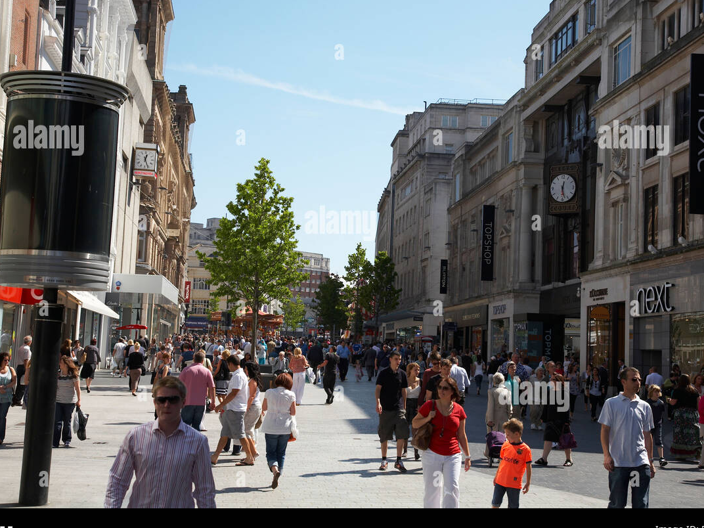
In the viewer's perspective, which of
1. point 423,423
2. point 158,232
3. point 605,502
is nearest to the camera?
point 423,423

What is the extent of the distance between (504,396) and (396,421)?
2397 mm

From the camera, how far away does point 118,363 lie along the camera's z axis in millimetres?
40971

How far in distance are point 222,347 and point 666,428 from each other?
22.1 metres

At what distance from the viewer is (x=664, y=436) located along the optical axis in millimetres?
22980

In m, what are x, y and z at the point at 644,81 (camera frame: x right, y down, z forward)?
(11.02, -6.89, 32.73)

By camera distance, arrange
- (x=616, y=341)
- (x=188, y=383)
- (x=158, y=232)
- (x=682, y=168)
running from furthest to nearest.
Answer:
1. (x=158, y=232)
2. (x=616, y=341)
3. (x=682, y=168)
4. (x=188, y=383)

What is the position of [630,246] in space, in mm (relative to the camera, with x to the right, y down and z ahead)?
(10764, -675, 33707)

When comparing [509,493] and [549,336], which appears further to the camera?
[549,336]

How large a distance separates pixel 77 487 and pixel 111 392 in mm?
19983

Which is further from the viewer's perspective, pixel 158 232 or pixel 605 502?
pixel 158 232

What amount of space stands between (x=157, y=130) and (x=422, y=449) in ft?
192

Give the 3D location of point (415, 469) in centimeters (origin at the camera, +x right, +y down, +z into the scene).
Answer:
(111, 359, 1521)

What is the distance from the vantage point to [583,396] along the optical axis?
35634 millimetres

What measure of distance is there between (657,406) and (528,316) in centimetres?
3252

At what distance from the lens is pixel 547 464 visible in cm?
1644

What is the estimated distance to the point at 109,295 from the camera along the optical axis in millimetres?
47719

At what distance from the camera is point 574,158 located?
43.7m

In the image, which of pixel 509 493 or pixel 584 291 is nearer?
pixel 509 493

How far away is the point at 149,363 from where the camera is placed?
146 feet

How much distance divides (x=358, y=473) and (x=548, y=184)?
3224cm

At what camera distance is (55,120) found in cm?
997

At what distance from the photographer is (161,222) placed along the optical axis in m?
70.6
